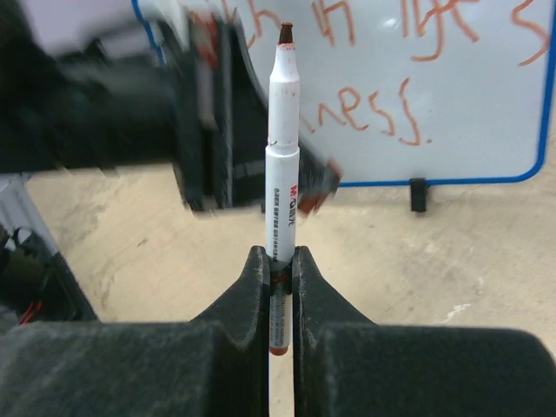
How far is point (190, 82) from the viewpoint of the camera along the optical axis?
0.170 metres

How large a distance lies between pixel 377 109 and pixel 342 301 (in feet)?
0.776

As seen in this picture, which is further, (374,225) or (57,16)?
(57,16)

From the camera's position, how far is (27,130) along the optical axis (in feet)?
0.545

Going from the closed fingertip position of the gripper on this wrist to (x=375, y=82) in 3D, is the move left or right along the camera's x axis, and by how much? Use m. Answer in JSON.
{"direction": "right", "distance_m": 0.072}

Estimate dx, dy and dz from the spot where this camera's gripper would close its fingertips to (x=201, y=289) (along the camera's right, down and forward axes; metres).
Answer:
(-0.080, 0.056, 0.242)

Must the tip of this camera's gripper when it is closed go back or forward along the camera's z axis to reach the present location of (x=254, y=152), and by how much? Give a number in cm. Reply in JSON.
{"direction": "forward", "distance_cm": 6.8}

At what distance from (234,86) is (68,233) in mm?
458

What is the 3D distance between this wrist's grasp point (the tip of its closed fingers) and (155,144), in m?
0.093

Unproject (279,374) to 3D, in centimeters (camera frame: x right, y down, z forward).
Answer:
(0.0, 3.6, 8.1)

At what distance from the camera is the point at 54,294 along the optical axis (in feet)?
1.526

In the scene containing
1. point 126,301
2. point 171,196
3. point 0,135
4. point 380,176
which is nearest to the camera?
point 0,135

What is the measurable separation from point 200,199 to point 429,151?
0.658 ft

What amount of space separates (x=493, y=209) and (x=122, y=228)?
0.426 meters

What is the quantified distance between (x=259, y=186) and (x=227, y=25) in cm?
8.9

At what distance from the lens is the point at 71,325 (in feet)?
0.119

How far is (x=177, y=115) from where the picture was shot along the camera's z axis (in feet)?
0.582

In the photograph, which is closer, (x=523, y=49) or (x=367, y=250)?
(x=523, y=49)

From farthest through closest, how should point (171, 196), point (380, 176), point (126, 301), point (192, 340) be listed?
1. point (171, 196)
2. point (126, 301)
3. point (380, 176)
4. point (192, 340)

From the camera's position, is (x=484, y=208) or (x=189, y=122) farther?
(x=484, y=208)

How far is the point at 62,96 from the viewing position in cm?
16.9

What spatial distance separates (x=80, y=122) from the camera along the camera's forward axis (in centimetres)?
17.1

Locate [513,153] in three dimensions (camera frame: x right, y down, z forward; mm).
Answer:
(177, -41, 278)

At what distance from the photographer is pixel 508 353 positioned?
0.106ft

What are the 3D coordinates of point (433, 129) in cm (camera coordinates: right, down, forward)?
(12.0, -6.1, 28.9)

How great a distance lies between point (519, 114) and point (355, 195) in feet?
0.511

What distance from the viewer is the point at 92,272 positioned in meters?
0.476
